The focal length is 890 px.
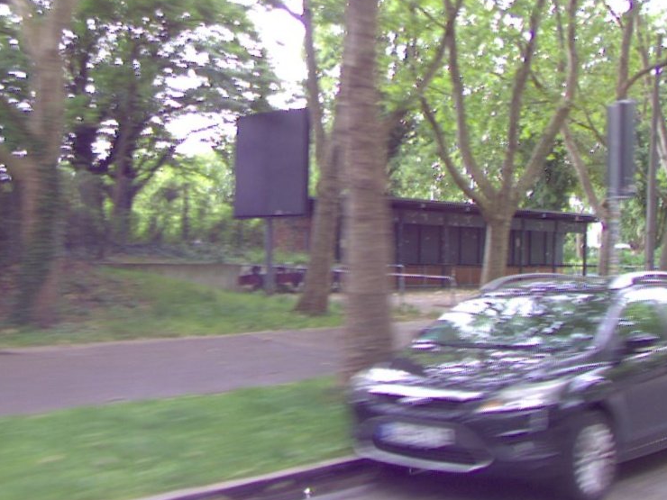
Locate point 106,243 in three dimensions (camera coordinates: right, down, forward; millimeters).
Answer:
(-6678, -177, 25687)

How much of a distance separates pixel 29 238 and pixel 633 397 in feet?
34.4

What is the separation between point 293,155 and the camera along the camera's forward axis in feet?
78.7

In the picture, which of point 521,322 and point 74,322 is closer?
point 521,322

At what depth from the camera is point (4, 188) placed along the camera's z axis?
18.7m

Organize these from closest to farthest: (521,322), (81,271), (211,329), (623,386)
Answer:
(623,386) < (521,322) < (211,329) < (81,271)

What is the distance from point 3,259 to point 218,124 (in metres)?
16.7

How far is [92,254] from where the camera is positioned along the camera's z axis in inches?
935

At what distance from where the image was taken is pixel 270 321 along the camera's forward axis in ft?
57.3

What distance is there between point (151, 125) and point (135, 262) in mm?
7317

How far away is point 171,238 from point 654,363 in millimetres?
25013

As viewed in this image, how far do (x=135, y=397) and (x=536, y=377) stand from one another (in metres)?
4.29

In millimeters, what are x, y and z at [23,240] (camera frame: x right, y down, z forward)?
(-5224, -150, 14495)

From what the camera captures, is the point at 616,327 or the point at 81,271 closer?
the point at 616,327

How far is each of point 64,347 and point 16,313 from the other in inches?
92.6

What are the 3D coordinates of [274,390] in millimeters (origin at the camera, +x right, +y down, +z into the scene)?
(-659, 1459, 9716)

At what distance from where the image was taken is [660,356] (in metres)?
7.23

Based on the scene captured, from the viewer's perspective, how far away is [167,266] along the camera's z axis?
24425 mm

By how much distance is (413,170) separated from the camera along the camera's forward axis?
45514 mm

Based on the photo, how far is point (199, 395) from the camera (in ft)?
30.6

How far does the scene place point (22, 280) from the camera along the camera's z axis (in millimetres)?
14553

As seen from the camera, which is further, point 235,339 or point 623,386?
point 235,339

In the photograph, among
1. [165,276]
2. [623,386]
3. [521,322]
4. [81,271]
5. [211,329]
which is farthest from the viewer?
[165,276]
